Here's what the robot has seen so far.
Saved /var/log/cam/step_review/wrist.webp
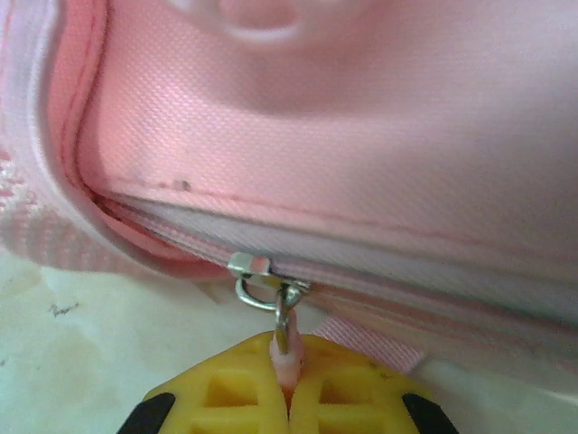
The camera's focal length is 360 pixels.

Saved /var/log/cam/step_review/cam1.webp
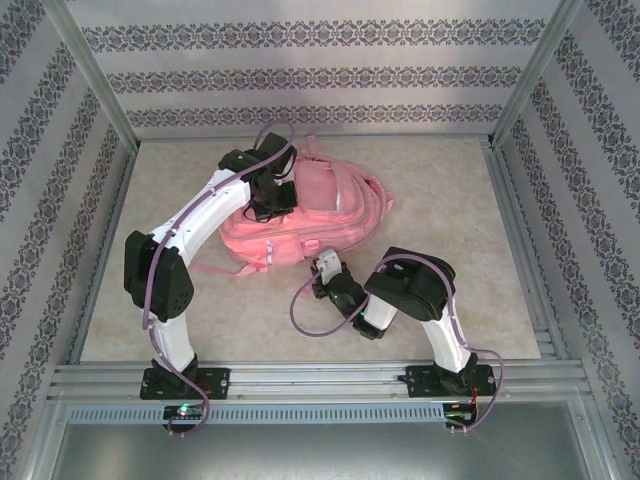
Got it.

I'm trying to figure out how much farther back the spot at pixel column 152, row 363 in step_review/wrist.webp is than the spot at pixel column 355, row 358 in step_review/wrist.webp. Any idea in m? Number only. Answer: 0.028
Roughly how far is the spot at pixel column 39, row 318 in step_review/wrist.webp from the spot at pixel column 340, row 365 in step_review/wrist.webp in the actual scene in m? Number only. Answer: 0.099
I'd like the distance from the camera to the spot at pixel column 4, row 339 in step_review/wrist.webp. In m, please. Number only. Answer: 0.108
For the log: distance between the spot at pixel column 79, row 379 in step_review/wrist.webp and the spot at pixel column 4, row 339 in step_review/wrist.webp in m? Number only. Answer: 0.030
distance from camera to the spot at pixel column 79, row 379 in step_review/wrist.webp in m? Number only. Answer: 0.100
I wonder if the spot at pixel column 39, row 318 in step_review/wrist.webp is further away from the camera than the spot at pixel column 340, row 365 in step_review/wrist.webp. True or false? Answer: True.
